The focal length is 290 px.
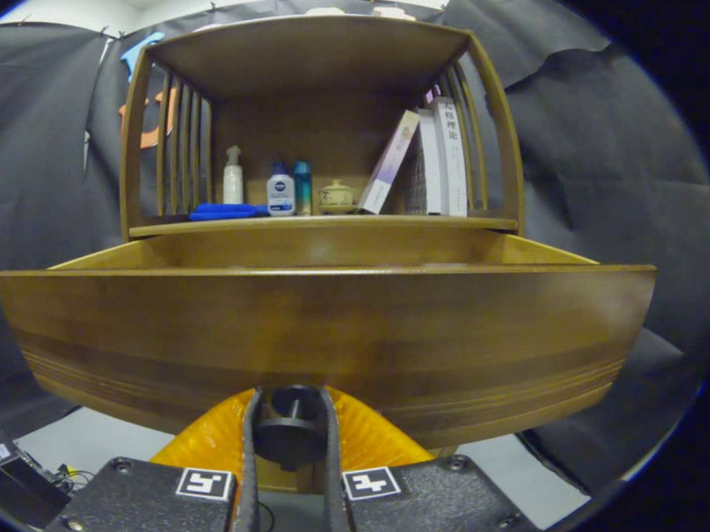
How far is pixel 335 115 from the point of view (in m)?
0.620

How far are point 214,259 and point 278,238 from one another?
0.292 ft

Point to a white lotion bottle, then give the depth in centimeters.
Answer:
(280,190), 60.6 centimeters

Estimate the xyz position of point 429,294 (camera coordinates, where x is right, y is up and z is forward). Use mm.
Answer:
(40, -17, 153)

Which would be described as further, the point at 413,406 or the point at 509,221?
the point at 509,221

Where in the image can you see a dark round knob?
[290,432]

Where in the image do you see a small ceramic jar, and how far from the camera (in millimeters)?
(335, 197), 586 millimeters

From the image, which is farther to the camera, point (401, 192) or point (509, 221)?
point (401, 192)

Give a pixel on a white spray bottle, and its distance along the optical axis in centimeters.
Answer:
[232,177], 58.6 centimeters

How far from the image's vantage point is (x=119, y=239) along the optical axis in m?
0.877

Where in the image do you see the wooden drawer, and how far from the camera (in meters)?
(324,336), 0.150 meters

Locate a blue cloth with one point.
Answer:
(225, 211)

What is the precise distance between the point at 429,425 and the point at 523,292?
11.8 cm

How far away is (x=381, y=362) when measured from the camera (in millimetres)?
157

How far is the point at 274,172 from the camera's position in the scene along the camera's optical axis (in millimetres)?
599

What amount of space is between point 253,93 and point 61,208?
892mm

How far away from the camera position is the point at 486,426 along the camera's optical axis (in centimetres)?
17.8

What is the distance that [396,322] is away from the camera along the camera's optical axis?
0.503 ft

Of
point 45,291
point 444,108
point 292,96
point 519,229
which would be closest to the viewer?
point 45,291

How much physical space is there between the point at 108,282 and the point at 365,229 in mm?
270

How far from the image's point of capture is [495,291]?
158 millimetres

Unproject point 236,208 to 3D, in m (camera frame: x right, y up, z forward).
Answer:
(-0.220, 0.129, 0.514)

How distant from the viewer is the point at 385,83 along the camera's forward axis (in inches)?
21.73
